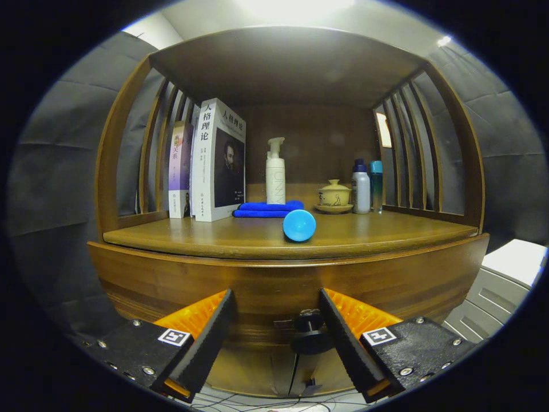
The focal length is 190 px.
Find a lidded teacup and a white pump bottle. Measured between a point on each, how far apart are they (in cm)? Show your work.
Lidded teacup: pixel (335, 194), depth ≈ 39.2 cm
White pump bottle: pixel (275, 171), depth ≈ 40.8 cm
Difference in the image plane ≈ 14.2 cm
Depth difference = 40.8 - 39.2 = 1.6 cm
Total distance = √(difference in the image plane² + depth difference²) = √(14.2² + 1.6²) = 14.3 cm
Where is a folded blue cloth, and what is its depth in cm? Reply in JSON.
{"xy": [266, 207], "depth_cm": 36.7}
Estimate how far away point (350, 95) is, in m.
0.40
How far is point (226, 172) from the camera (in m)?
0.36
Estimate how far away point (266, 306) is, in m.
0.14
